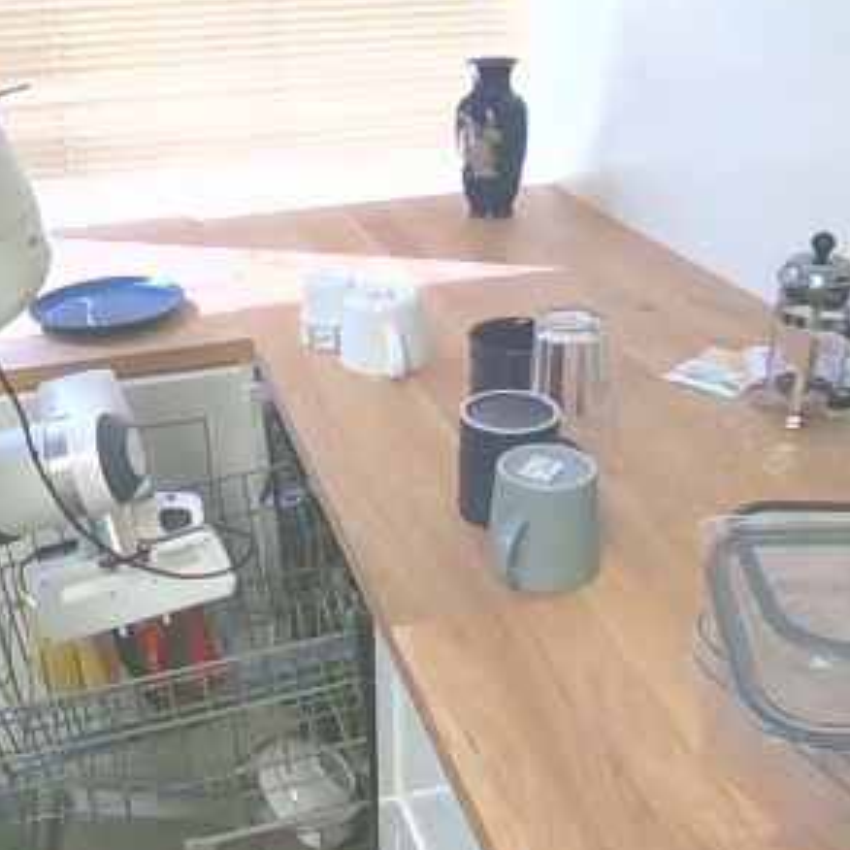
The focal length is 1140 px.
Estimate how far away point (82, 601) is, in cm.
112.2
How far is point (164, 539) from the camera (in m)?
1.114
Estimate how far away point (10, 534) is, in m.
1.013
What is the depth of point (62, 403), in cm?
104.7
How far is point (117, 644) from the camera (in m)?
1.137
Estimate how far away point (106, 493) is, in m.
1.004
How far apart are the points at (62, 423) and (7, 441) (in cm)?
5.1
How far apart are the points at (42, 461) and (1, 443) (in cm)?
4.5
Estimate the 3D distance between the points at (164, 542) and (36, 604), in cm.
14.0
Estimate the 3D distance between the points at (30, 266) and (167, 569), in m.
0.382
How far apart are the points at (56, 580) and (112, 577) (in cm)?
5.4
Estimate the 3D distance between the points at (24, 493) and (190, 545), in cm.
20.2
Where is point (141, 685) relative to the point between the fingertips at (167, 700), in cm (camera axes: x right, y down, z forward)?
-2.5, -1.9, -1.6
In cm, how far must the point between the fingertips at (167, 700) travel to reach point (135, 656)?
6.0
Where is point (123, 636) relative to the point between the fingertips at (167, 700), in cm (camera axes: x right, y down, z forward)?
-4.1, -7.0, -2.2
